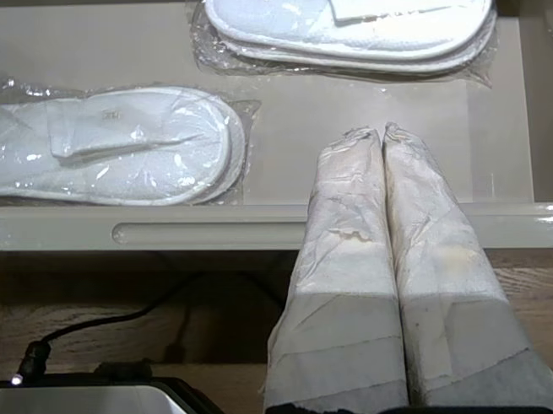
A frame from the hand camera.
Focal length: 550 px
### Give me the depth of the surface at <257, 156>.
Estimated at 20.7 in.

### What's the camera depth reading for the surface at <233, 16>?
Maybe 20.7 in.

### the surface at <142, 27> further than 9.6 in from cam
Yes

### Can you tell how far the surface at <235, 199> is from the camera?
Roughly 20.4 in.

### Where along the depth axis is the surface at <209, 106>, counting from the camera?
The depth is 20.0 in.

